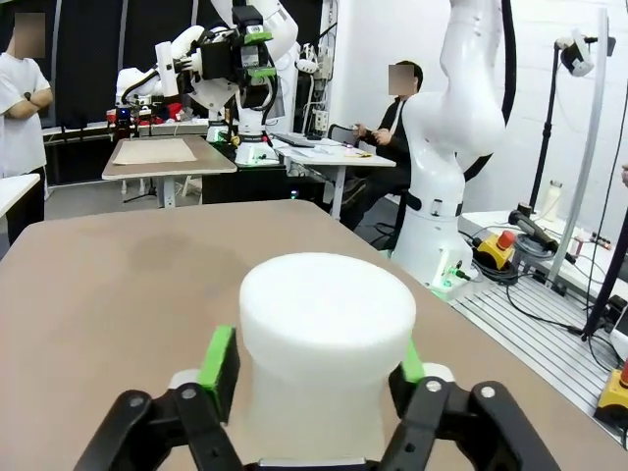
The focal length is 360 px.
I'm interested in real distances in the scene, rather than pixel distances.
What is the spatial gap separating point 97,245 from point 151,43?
3.82m

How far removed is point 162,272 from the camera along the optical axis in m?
0.43

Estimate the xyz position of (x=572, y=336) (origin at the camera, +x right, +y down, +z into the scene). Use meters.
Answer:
(0.537, 0.196, 0.578)

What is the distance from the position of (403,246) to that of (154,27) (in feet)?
12.86

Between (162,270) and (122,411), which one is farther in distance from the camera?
(162,270)

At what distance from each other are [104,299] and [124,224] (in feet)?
0.81

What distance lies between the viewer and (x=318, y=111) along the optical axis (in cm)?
452.5

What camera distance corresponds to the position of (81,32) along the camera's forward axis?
2.79 m

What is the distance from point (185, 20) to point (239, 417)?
4246mm

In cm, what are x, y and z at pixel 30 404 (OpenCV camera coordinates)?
(-23.1, 13.4, 20.1)

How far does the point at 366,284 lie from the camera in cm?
10.6

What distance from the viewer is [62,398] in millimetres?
218

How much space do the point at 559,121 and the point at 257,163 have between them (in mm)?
1984

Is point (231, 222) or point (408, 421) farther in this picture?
point (231, 222)

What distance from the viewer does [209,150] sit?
189.3 cm

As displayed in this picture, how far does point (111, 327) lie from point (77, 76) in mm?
4080

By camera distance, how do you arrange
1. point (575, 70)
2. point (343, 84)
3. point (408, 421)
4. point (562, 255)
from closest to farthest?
1. point (408, 421)
2. point (562, 255)
3. point (575, 70)
4. point (343, 84)

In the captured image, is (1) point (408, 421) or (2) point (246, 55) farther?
(2) point (246, 55)

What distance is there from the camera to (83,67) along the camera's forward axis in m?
3.00

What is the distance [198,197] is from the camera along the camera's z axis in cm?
308.2

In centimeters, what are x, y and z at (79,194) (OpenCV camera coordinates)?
(-260.4, -52.1, 335.2)

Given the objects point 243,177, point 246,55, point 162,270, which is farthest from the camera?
point 243,177

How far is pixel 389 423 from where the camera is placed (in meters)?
0.25
